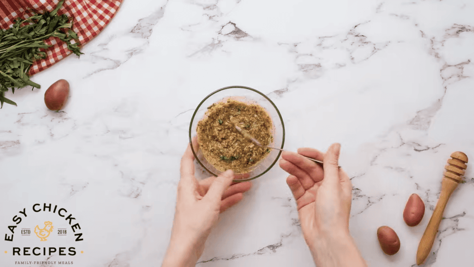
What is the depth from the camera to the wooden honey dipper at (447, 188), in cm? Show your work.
Edges: (461, 151), (419, 264)
Real size across the view ≈ 16.5 cm
Apparent size = √((461 - 419)² + (264 - 151)²) = 121 px
Focal length ≈ 530 px
Depth = focal length × real size / apparent size = 530 × 16.5 / 121 = 72.3 cm
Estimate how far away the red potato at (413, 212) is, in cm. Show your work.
Edges: (418, 195), (407, 225)
Real size across the view ≈ 4.3 cm
Apparent size = √((418 - 407)² + (225 - 195)²) = 32 px
Depth = focal length × real size / apparent size = 530 × 4.3 / 32 = 71.2 cm
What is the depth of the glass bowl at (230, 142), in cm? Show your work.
Edges: (236, 85), (237, 182)
Real size across the view ≈ 13.1 cm
Apparent size = √((237 - 236)² + (182 - 85)²) = 97 px
Depth = focal length × real size / apparent size = 530 × 13.1 / 97 = 71.6 cm
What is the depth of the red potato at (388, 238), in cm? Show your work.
Edges: (383, 225), (393, 254)
Real size across the view ≈ 4.2 cm
Apparent size = √((393 - 383)² + (254 - 225)²) = 31 px
Depth = focal length × real size / apparent size = 530 × 4.2 / 31 = 71.8 cm
